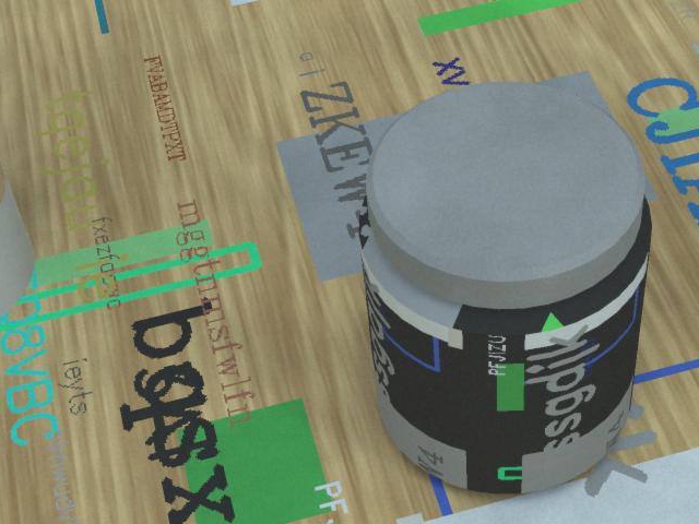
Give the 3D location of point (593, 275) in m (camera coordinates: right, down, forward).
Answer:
(0.063, 0.004, 0.364)

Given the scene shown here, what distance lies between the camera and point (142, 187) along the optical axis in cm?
53.2

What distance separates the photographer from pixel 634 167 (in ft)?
1.232

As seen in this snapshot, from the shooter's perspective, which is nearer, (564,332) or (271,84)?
(564,332)

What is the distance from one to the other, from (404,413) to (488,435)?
29 mm

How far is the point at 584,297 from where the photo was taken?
369 mm

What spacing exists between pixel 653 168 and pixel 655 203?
1.8 centimetres

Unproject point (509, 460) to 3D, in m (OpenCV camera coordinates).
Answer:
(0.047, 0.058, 0.412)

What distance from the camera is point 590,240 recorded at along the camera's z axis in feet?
1.181

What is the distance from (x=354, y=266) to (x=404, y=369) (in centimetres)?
10.3

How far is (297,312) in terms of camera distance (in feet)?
1.596

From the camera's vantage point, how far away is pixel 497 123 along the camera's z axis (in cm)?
39.1

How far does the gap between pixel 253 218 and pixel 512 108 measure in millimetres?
149

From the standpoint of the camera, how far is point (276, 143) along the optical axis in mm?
542

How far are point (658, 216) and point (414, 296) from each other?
0.523ft

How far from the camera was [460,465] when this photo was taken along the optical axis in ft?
1.376

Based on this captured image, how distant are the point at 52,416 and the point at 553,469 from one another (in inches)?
6.49

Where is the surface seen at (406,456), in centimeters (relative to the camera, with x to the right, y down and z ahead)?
(1.8, 6.1, 44.5)

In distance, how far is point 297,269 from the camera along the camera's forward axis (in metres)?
0.500
